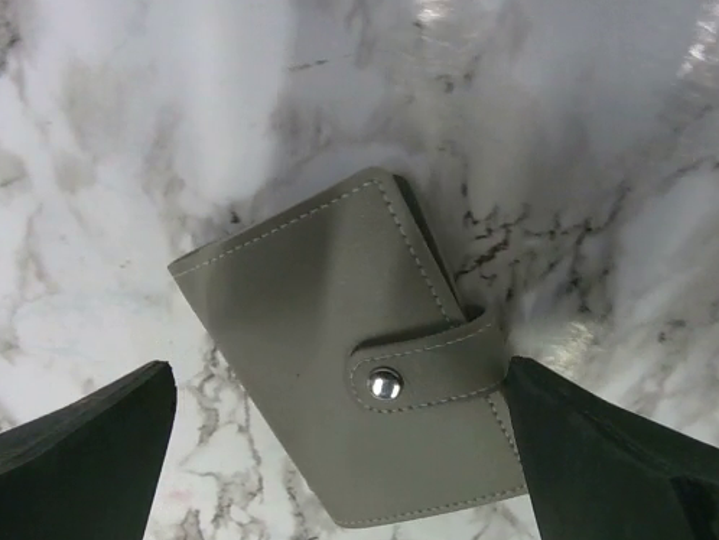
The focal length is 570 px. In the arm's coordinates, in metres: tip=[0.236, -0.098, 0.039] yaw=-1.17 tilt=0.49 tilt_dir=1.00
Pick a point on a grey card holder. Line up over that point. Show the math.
Grey card holder: pixel (331, 308)
Going straight down, the gripper lands at: (349, 351)
Error right in the picture ~ -0.006 m
Error up in the picture ~ 0.012 m
Picture right, in the arm's axes = (cos(yaw), sin(yaw)) = (cos(-1.17), sin(-1.17)) = (0.390, -0.921)
Picture up, in the arm's axes = (-sin(yaw), cos(yaw)) = (0.921, 0.390)
Move = error right * picture right + error up * picture up = -0.006 * (0.390, -0.921) + 0.012 * (0.921, 0.390) = (0.009, 0.010) m
New position = tip + move = (0.236, -0.098) + (0.009, 0.010) = (0.245, -0.088) m
Distance to move = sqrt(0.009**2 + 0.010**2) = 0.013 m
Already lined up (within 0.02 m)? 0.013 < 0.02, so yes
